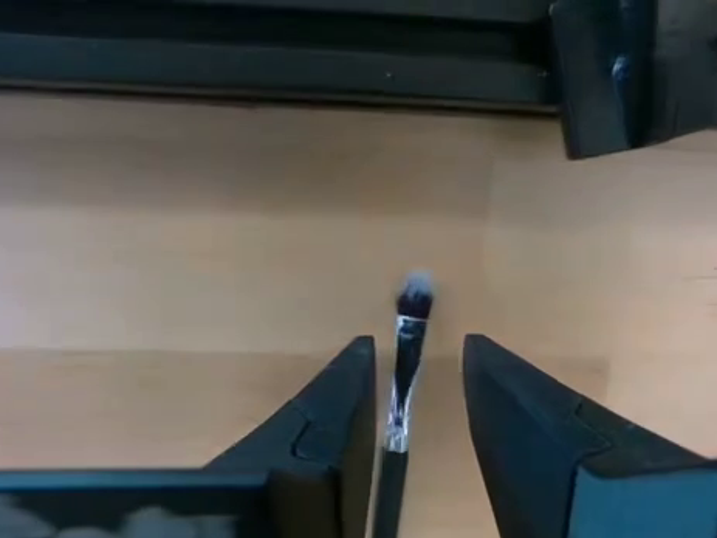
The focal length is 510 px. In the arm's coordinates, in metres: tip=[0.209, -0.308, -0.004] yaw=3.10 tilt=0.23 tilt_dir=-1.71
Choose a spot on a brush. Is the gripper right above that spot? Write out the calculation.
Brush: at (417, 292)
Spot straight below the gripper: (427, 357)
Gap right in the image ≈ -0.003 m
Gap up in the image ≈ 0.015 m
Image right, in the arm's axes = (cos(yaw), sin(yaw)) = (cos(3.10), sin(3.10)) = (-0.999, 0.042)
Image up, in the arm's axes = (-sin(yaw), cos(yaw)) = (-0.042, -0.999)
Move = gap right · image right + gap up · image up = -0.003 · (-0.999, 0.042) + 0.015 · (-0.042, -0.999) = (0.002, -0.015) m
Goal = tip + move = (0.209, -0.308) + (0.002, -0.015) = (0.211, -0.323) m
Distance to move = √(0.002² + (-0.015)²) = 0.015 m
Lined up (within 0.02 m)? 0.015 < 0.02, so yes
